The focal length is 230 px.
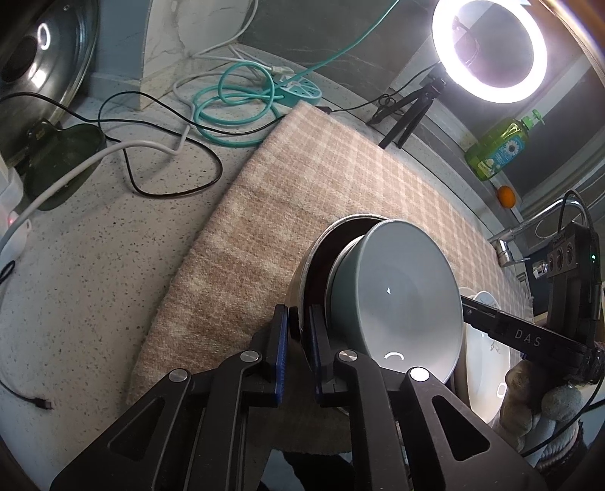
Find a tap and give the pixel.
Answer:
[502, 247]

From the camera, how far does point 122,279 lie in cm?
16.1

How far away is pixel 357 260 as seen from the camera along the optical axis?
11.0cm

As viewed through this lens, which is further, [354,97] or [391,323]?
[354,97]

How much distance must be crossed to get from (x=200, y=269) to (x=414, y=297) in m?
0.16

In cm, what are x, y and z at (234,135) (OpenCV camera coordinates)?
(-8.7, -15.8, 28.2)

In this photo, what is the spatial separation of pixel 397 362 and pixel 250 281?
12.4 centimetres

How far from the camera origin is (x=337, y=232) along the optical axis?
5.63 inches

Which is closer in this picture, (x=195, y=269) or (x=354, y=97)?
(x=195, y=269)

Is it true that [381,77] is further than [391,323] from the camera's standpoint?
Yes

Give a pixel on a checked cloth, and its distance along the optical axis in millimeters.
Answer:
(332, 189), 261 millimeters

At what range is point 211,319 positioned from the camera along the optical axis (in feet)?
0.51

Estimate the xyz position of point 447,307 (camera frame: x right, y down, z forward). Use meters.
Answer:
(0.112, 0.043, 0.145)

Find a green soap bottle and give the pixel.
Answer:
(498, 149)

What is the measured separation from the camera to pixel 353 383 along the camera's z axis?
68 mm

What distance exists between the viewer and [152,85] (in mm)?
227

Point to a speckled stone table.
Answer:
(95, 272)

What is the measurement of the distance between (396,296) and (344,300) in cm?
5.9

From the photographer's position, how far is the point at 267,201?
8.63 inches

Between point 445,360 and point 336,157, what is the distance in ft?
0.88

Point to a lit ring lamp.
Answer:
(489, 49)

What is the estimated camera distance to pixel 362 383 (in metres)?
0.06
